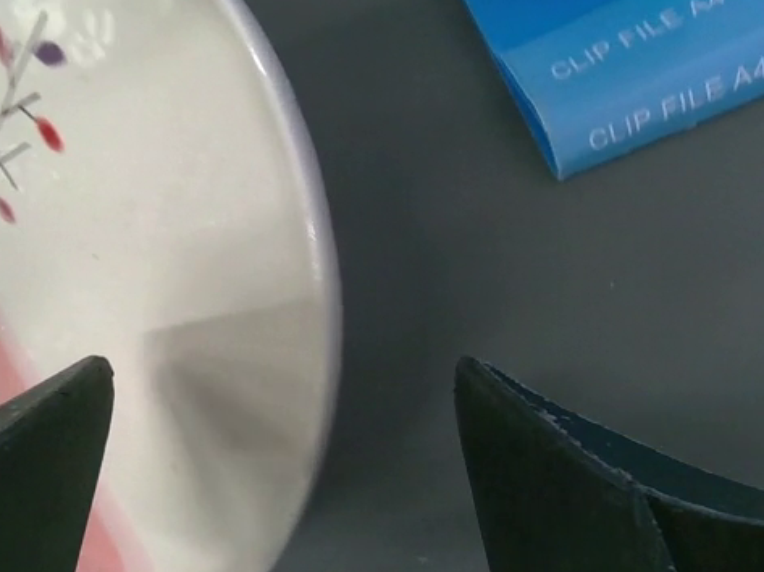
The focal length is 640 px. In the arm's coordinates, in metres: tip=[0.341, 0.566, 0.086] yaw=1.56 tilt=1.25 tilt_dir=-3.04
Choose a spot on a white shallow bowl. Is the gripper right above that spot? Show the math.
White shallow bowl: pixel (96, 181)
Spot straight below the gripper: (283, 370)
Offset right in the picture ≈ -0.042 m
Offset up in the picture ≈ 0.045 m
Picture right, in the arm's axes = (cos(yaw), sin(yaw)) = (cos(1.56), sin(1.56)) = (0.011, 1.000)
Picture up, in the arm's axes = (-sin(yaw), cos(yaw)) = (-1.000, 0.011)
Move = offset right × picture right + offset up × picture up = -0.042 × (0.011, 1.000) + 0.045 × (-1.000, 0.011) = (-0.045, -0.042) m
Goal = tip + move = (0.341, 0.566) + (-0.045, -0.042) = (0.296, 0.524) m
Length of the move = √((-0.045)² + (-0.042)²) = 0.062 m
Lined up (within 0.02 m)? 0.062 ≥ 0.02, so no
